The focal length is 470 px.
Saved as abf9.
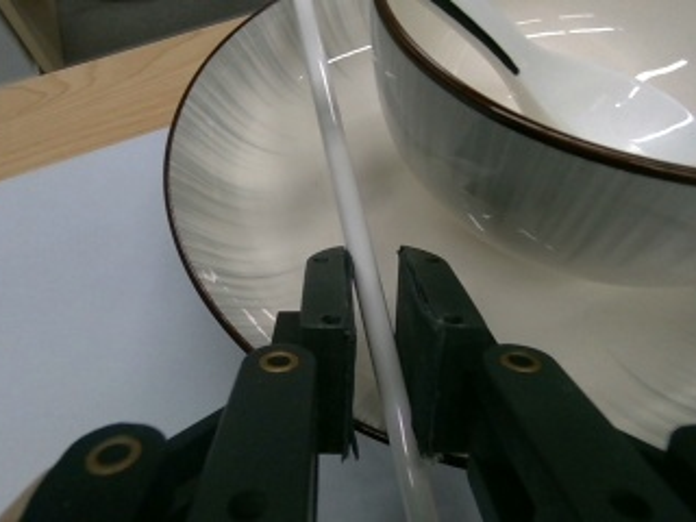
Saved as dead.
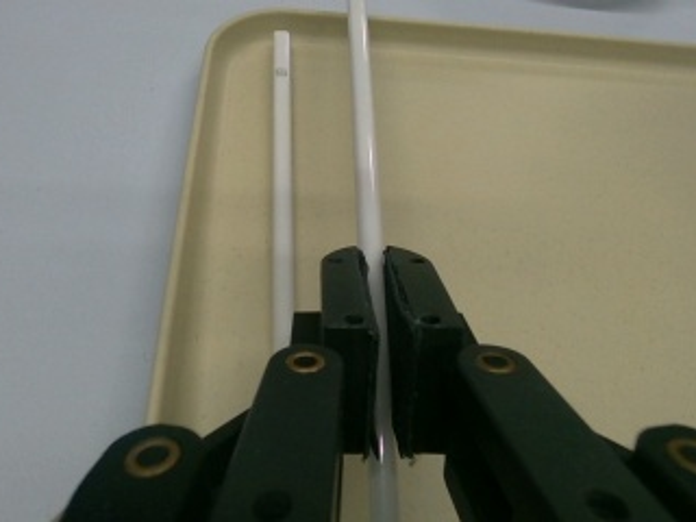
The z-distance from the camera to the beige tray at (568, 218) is 0.18 m.
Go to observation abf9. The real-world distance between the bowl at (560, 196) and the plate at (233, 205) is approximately 0.09 m.
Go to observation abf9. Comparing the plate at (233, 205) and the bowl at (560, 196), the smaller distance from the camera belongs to the bowl.
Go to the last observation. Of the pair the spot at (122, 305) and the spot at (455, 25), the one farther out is the spot at (455, 25).
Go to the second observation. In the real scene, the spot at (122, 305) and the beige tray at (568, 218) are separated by 0.15 m, point to point.
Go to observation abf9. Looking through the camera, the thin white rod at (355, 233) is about 0.10 m away.
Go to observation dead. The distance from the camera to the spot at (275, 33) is 0.21 m.
